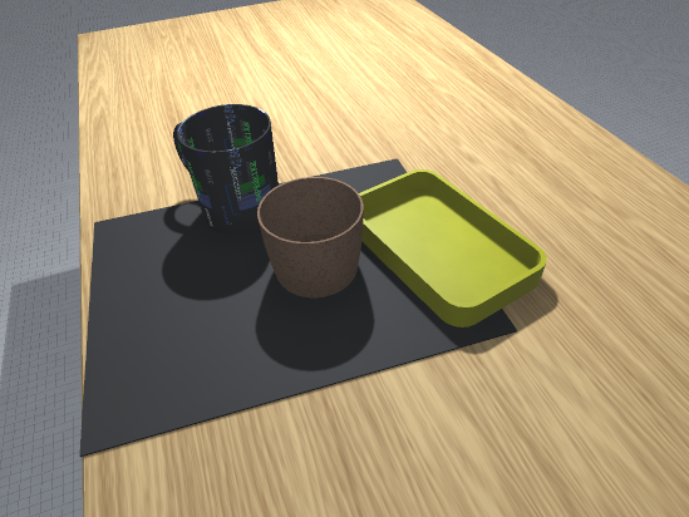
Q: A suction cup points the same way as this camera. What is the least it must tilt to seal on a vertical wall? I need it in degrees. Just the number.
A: 44
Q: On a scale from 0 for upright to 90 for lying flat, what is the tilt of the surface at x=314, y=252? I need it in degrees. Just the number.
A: 2
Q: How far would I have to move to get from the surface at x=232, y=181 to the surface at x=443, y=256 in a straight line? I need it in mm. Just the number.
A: 213
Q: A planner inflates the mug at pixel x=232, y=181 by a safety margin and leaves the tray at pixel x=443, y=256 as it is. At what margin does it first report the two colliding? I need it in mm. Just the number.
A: 76
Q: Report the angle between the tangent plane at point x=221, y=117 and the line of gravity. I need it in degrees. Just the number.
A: 1
